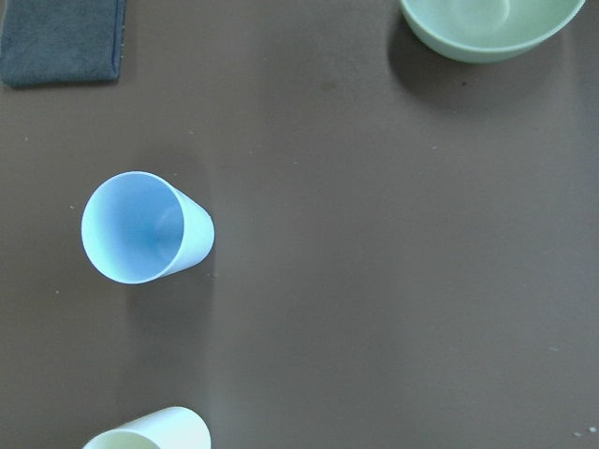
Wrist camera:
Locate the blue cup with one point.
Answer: (141, 228)
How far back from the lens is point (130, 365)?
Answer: about 37.0 cm
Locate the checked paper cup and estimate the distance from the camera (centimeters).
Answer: I can't spot any checked paper cup.
